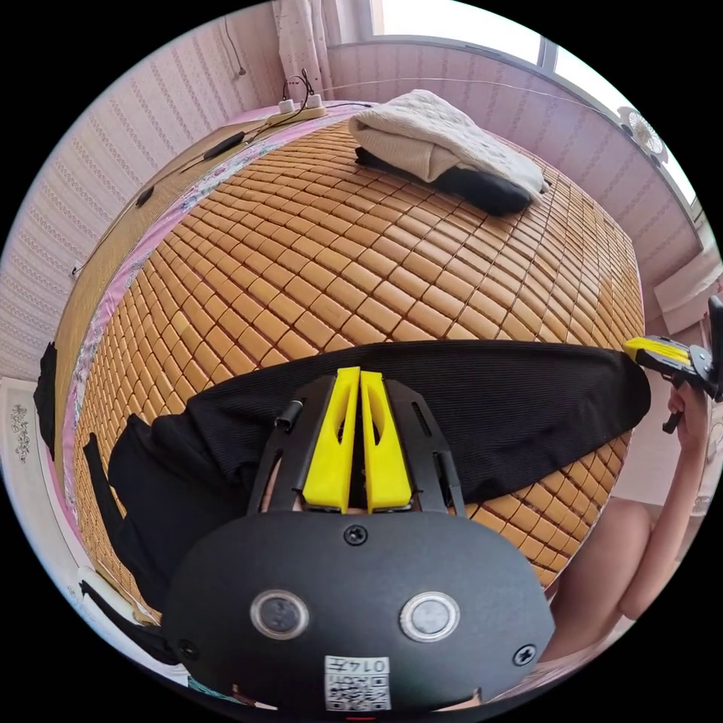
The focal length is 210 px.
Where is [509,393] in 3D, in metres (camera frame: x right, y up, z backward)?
(0.153, -0.026, -0.197)

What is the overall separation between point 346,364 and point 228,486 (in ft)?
0.633

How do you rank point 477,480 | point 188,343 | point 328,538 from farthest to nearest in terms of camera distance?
point 188,343 > point 477,480 > point 328,538

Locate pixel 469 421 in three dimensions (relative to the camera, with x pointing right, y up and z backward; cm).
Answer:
(10.2, -5.2, -19.3)

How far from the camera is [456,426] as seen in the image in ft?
0.631

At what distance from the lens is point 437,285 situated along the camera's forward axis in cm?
23.7

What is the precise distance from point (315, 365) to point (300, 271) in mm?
134

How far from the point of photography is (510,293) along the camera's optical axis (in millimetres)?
229

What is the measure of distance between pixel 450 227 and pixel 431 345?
7.64 inches

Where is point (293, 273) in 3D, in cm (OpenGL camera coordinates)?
(-9.7, 12.5, -25.3)

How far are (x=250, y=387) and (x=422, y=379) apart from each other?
18.2 centimetres

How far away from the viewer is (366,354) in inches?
8.50

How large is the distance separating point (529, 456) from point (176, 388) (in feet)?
1.513

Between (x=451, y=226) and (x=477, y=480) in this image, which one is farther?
(x=451, y=226)

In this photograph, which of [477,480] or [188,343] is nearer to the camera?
[477,480]

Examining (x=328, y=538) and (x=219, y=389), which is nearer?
(x=328, y=538)

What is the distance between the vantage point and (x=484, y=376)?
0.203 metres

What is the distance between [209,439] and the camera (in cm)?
18.5

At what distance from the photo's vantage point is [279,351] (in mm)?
232

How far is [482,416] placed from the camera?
0.193m

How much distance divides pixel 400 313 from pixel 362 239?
12.4 centimetres

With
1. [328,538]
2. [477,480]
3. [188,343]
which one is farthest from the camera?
[188,343]

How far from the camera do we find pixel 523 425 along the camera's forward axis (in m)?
0.187
